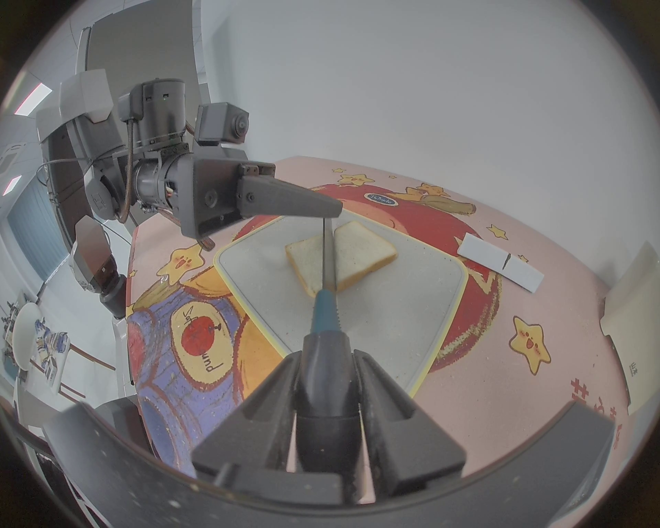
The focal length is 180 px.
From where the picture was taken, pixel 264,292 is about 16.7 cm away.
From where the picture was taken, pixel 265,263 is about 19.6 cm away.
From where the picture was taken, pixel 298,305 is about 15.5 cm away.
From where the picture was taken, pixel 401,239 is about 21.4 cm away.
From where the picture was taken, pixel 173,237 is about 26.0 cm away.
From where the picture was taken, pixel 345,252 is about 18.4 cm away.
